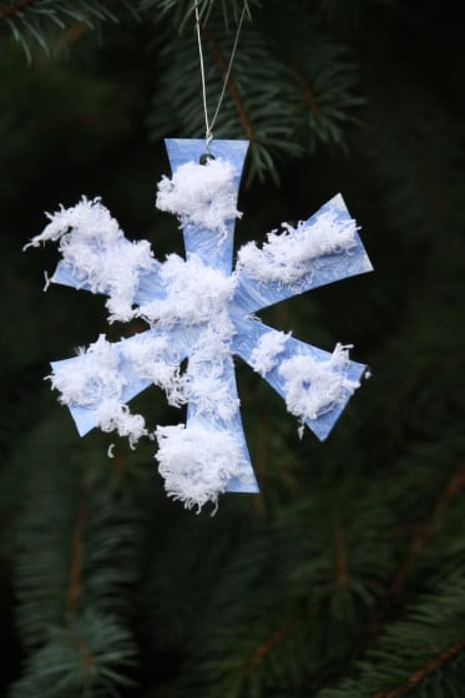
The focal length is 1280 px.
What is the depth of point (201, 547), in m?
0.531
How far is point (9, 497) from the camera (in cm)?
51.1
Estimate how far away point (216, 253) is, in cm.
39.1
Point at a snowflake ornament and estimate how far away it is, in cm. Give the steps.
Pixel: (202, 322)
Edge pixels: (192, 506), (212, 142)
Size in pixels = √((212 - 192)² + (506 - 142)²) = 365 px
True size ≈ 11.0 cm
Distance from the camera = focal length · true size / size in pixels = 1280 · 11.0 / 365 = 38.6 cm
